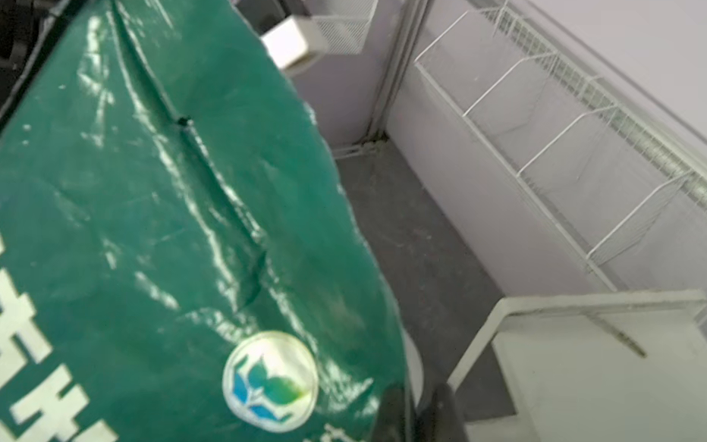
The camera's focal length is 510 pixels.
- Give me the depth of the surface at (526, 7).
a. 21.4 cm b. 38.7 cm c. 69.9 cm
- c
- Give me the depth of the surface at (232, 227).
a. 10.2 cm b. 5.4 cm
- a
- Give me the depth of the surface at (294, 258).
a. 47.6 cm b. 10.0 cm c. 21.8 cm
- b
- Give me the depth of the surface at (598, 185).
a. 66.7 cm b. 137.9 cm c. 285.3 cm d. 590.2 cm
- a
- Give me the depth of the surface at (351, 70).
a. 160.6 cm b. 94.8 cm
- b
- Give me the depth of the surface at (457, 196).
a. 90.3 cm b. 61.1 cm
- a
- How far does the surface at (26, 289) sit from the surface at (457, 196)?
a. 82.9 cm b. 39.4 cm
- a
